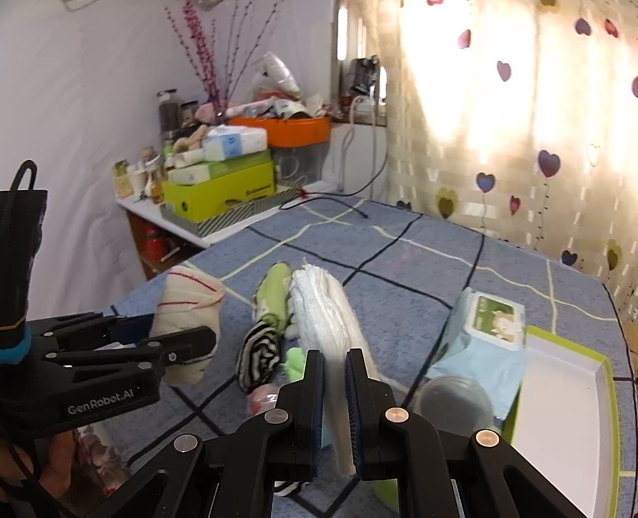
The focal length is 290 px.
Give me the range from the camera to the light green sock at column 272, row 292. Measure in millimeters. 346 millimeters
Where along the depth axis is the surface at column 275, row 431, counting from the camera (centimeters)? 7.0 centimeters
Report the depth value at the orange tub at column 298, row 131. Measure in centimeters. 74.2 centimeters
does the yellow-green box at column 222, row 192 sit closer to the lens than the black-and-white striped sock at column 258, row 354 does no
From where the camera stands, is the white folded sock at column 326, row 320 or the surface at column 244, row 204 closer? the white folded sock at column 326, row 320
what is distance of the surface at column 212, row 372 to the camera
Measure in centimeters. 29.7 centimeters
